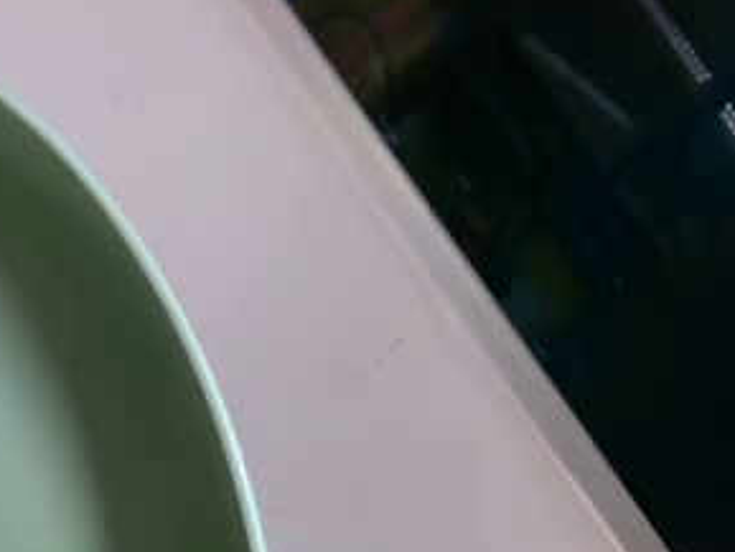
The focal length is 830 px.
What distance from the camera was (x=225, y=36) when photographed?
0.48m

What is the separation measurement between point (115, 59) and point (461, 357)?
0.26 m

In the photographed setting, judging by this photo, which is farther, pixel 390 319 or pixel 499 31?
pixel 499 31

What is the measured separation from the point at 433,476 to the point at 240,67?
0.26m

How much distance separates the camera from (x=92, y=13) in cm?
46.9

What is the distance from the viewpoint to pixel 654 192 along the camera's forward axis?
75.1 centimetres

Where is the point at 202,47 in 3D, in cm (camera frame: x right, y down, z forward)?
(-9.5, -13.0, 47.5)

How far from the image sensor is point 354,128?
478 mm

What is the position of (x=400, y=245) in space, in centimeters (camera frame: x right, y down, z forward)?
(1.7, -1.6, 47.2)

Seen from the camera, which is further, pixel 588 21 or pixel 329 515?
pixel 588 21

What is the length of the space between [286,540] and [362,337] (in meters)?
0.12

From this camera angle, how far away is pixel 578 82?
753 mm

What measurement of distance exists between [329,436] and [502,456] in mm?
97

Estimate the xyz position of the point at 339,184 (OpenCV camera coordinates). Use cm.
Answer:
(-1.7, -5.1, 47.2)

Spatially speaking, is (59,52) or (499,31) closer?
(59,52)

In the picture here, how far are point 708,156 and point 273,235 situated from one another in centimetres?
46.0

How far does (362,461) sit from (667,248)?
0.40m

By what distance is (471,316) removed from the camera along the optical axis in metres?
0.47

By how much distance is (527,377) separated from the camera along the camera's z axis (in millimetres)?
478

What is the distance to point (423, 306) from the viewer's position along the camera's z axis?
18.48 inches

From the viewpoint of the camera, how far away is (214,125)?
1.535 ft
